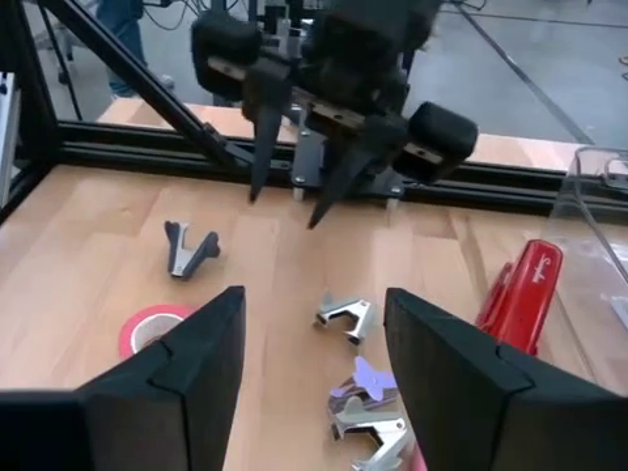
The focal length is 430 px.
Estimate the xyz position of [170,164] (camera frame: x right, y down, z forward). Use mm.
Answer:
(-166, -82, 478)

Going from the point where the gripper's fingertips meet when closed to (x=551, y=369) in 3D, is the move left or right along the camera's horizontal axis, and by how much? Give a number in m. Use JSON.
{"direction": "right", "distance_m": 0.035}

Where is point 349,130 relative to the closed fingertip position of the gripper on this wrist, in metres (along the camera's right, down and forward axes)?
(0.022, -0.090, 0.182)

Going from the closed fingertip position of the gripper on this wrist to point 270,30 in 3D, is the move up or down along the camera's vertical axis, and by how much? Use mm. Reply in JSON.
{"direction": "up", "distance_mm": 149}

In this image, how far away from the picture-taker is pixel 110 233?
40.7cm

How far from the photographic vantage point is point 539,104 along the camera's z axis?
2865mm

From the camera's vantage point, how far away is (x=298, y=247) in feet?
1.39

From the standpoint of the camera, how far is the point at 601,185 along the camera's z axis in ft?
1.75

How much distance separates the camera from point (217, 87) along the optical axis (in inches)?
11.42

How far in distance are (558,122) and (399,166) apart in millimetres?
2837

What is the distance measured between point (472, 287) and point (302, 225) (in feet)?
0.58

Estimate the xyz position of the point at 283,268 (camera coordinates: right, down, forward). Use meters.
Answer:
(-0.030, 0.031, 0.400)

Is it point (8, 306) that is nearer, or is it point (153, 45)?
point (8, 306)

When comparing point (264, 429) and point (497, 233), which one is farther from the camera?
point (497, 233)

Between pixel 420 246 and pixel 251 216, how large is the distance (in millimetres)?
179

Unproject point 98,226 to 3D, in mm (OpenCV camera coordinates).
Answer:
(-218, -9, 412)

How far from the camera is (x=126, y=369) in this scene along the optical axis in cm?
6.1

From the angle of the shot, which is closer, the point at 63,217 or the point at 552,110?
the point at 63,217

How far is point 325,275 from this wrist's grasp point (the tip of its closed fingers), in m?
0.29

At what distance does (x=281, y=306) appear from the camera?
1.202 feet

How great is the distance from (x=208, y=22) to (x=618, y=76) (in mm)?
4061

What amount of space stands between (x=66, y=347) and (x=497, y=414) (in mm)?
335

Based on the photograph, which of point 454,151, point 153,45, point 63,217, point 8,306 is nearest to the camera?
point 454,151

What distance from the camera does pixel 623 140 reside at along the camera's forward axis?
2.58 m

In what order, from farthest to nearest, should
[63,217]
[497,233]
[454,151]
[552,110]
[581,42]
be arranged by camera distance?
[581,42] > [552,110] > [497,233] > [63,217] > [454,151]

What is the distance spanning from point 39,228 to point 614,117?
333.6 cm

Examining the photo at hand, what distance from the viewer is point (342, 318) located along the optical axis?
36.4 cm
